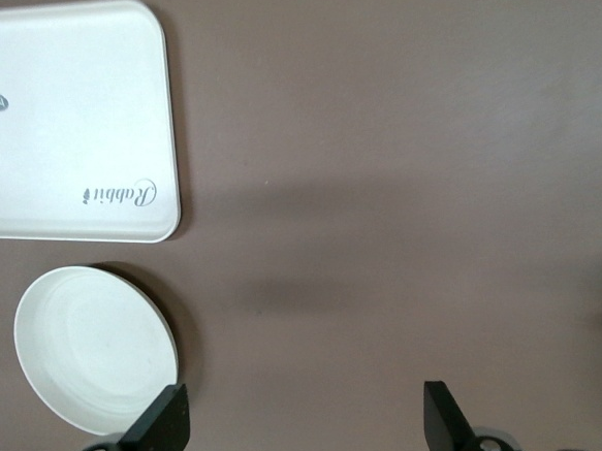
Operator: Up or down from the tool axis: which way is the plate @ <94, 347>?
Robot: down
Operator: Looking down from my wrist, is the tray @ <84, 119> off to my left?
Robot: Yep
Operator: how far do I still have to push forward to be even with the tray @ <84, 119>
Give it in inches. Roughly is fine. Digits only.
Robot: 10
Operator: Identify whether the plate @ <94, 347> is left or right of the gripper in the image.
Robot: left
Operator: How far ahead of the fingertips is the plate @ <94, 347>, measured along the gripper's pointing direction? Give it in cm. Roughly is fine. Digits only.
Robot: 28
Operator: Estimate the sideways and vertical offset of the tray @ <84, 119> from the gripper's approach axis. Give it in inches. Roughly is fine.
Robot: 9 to the left; 6 up
